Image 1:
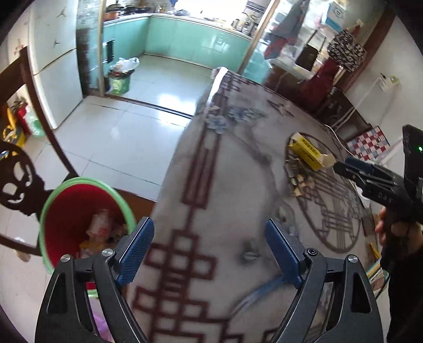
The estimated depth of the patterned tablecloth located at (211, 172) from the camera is 12 inches.
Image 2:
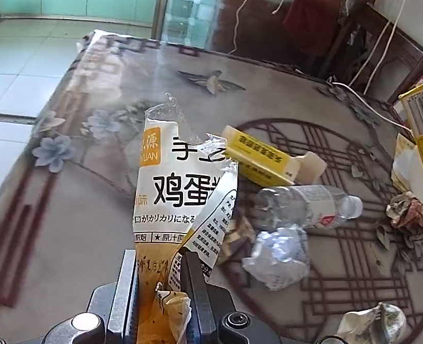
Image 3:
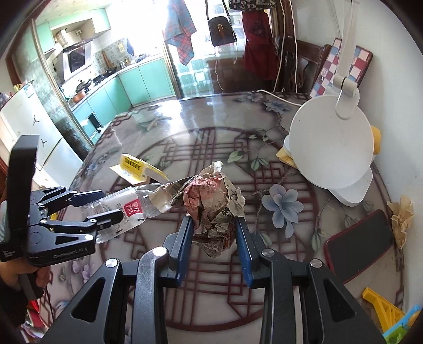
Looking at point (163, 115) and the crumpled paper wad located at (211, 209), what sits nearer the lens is the crumpled paper wad located at (211, 209).
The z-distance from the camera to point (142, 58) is 79 inches.
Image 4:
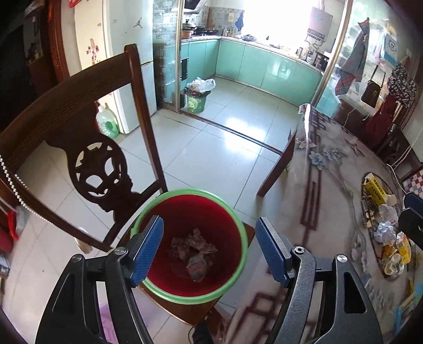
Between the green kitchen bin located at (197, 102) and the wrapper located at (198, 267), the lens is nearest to the wrapper.
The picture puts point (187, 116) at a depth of 65 inches.
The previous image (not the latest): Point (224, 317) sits 6 inches from the camera.
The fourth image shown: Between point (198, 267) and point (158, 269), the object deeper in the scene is point (198, 267).
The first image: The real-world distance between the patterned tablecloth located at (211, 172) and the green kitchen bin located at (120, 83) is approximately 63 inches.
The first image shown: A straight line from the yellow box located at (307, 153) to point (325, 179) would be 5 inches long.
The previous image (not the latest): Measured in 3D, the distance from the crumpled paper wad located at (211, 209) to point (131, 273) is 3 inches.
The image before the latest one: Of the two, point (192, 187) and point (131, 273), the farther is point (192, 187).
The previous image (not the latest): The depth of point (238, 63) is 32 inches.
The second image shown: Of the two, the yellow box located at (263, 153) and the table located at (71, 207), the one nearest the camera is the table.
